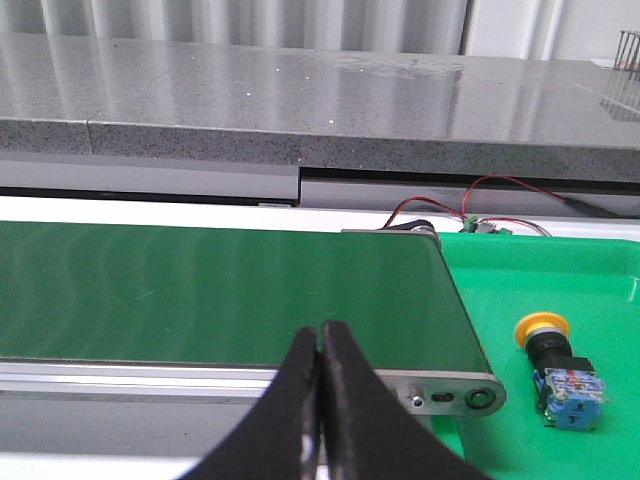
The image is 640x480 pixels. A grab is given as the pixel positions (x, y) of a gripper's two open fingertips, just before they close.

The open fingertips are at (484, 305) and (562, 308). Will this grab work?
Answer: No

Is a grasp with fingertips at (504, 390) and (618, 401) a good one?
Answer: Yes

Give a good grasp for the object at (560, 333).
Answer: [[507, 336], [605, 430]]

